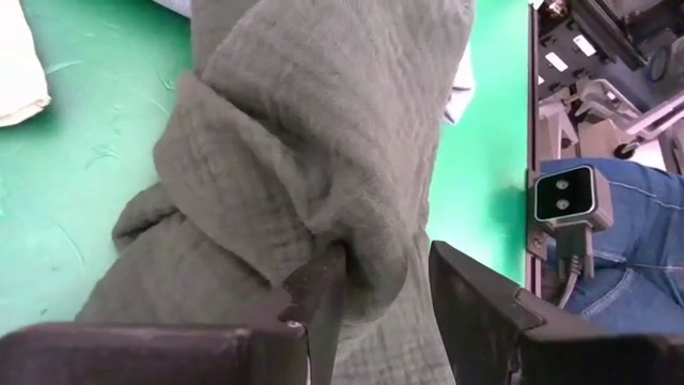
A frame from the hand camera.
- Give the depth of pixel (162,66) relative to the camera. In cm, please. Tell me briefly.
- From the lens, pixel (162,66) is about 16.7 centimetres away.
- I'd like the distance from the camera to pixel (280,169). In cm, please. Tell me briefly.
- Pixel (280,169) has a depth from the camera of 11.1 centimetres.
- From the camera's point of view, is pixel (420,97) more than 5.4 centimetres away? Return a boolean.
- True
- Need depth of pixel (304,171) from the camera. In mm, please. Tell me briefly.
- Measured from the camera, pixel (304,171) is 112 millimetres away.
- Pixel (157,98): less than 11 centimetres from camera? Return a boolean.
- False
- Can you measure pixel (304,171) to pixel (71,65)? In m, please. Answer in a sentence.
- The real-world distance between pixel (304,171) and pixel (71,65) is approximately 0.119 metres.
